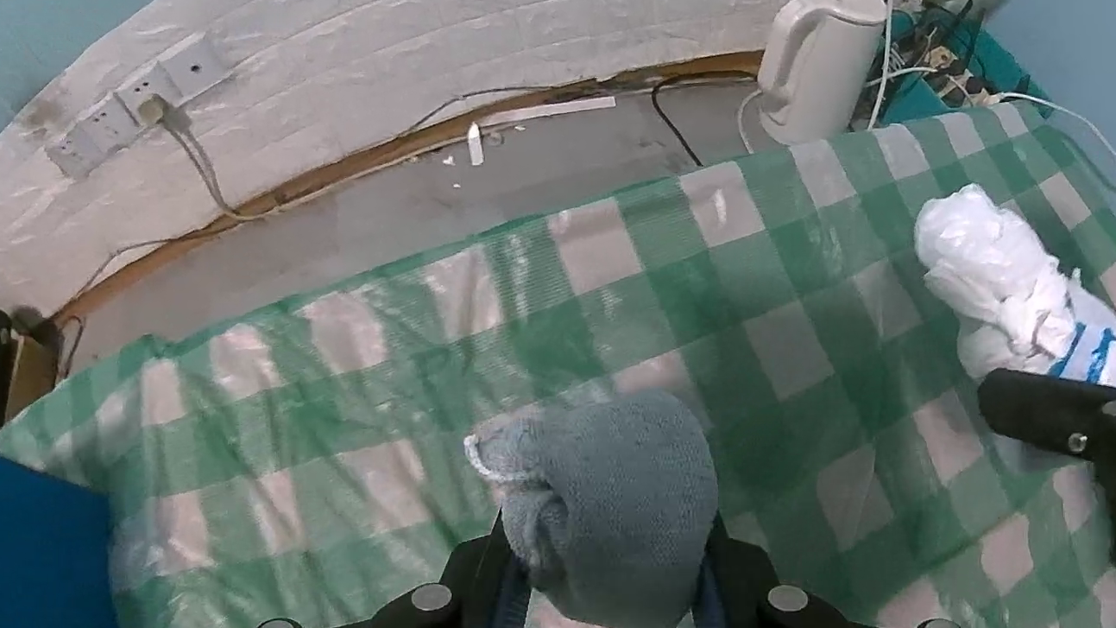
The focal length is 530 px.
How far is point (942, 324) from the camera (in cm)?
21.8
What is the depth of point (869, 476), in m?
0.197
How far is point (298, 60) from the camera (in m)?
0.521
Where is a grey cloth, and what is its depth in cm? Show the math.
Position in the image: (610, 489)
Opposite edges: (510, 545), (717, 501)
Size in pixels = sqrt((717 - 510)^2 + (545 - 501)^2) = 212 px
Actual size ≈ 3.9 cm
Depth = focal length * actual size / size in pixels = 530 * 3.9 / 212 = 9.8 cm
